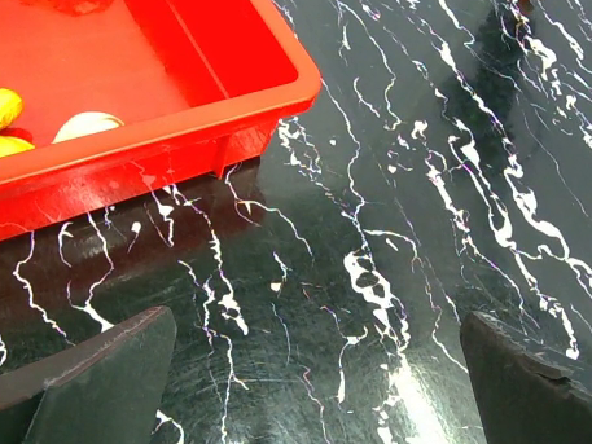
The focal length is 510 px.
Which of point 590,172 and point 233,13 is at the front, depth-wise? point 233,13
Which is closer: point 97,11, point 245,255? point 245,255
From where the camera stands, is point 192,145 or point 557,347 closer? point 192,145
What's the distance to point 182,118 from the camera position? 10.1 inches
